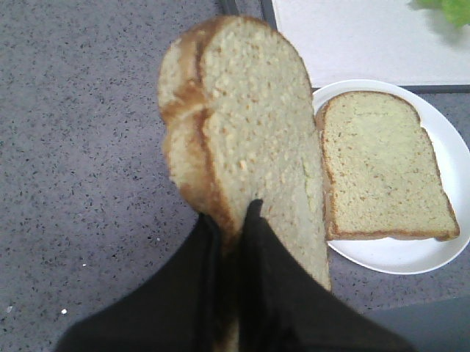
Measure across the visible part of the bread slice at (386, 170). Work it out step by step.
Actual span ≈ 13.2 cm
Edges: (379, 92), (393, 237)
Apparent span = √((393 − 379)² + (237 − 92)²) = 146 px
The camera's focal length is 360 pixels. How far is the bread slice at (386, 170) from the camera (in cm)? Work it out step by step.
Distance = focal length × actual span ÷ apparent span = 360 × 13.2 ÷ 146 = 32.5 cm
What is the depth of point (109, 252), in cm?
27.6
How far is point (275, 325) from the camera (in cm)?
6.8
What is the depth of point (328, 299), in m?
0.074
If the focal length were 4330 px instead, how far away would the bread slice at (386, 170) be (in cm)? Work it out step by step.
Distance = focal length × actual span ÷ apparent span = 4330 × 13.2 ÷ 146 = 391.5 cm
